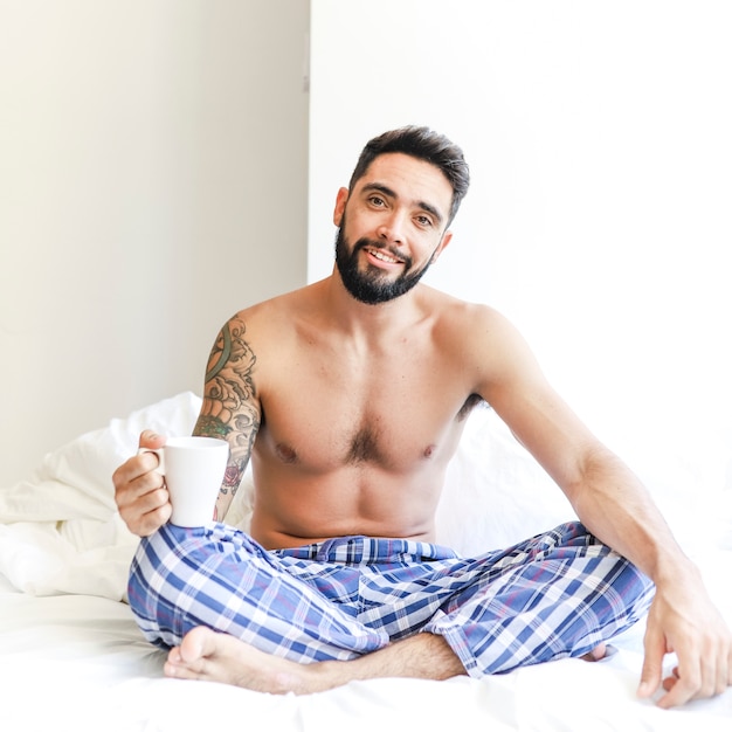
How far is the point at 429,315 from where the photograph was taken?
1637 mm

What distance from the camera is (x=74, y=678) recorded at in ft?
3.55

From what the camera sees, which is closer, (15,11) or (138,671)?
(138,671)

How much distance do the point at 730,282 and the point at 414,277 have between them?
0.93m

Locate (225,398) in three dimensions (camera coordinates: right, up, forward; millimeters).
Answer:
(-218, -50, 1463)

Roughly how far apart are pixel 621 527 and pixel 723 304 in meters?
1.08

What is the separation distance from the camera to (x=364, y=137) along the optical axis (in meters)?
2.07

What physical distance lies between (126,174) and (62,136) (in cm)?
20

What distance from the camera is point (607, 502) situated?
126 centimetres

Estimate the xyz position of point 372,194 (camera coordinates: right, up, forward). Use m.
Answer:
(0.01, 0.28, 1.56)

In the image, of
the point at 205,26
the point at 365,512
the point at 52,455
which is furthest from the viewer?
the point at 205,26

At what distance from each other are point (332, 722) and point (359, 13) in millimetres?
1559

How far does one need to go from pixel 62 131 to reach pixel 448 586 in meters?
1.79

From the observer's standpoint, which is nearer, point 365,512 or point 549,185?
point 365,512

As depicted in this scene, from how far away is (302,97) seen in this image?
2480mm

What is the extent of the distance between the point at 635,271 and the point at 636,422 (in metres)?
0.34

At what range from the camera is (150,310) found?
257 centimetres

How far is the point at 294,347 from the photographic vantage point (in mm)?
1568

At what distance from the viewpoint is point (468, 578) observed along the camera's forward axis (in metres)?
1.33

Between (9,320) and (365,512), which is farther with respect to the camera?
(9,320)

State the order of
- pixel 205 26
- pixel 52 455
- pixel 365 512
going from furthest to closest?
1. pixel 205 26
2. pixel 52 455
3. pixel 365 512

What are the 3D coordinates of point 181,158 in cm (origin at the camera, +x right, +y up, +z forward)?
(-49, 56, 254)

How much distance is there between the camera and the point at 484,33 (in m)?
2.07
